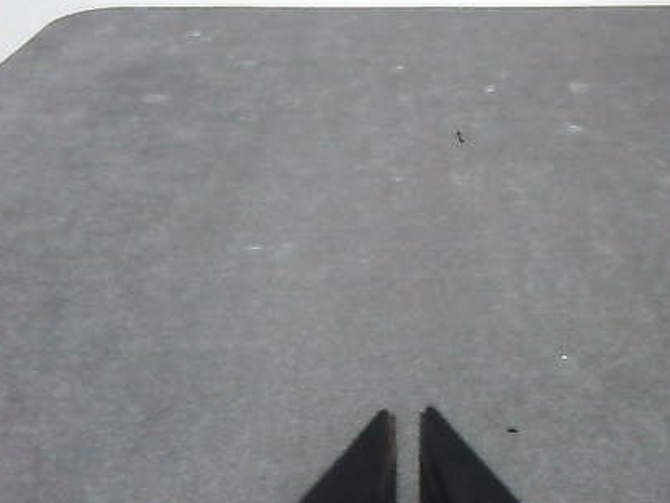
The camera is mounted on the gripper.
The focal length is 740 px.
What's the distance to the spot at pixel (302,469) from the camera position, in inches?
10.2
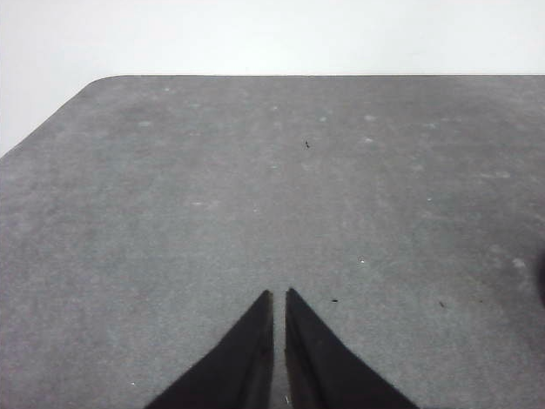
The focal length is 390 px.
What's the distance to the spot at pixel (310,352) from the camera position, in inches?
3.3
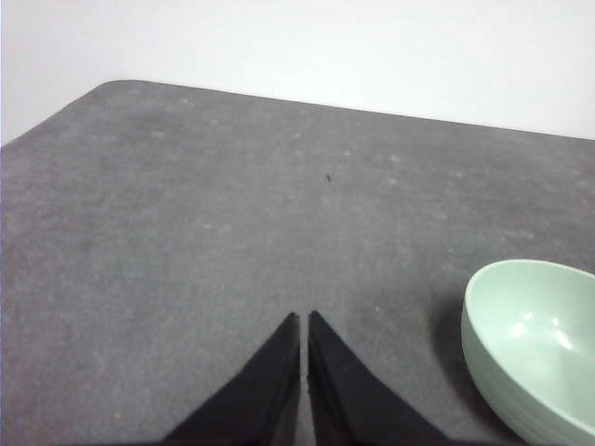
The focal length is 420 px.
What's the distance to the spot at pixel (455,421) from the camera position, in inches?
9.4
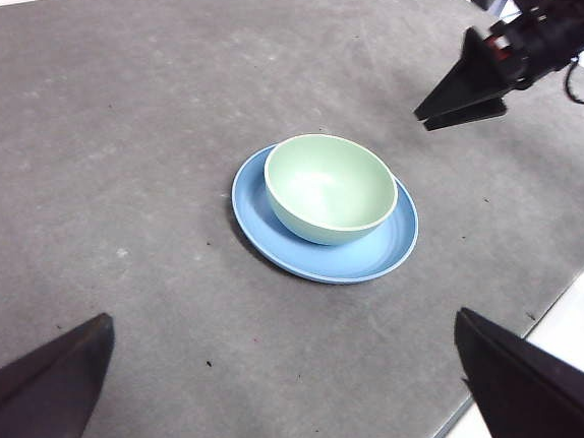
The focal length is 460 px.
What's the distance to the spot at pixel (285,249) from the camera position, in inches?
18.1
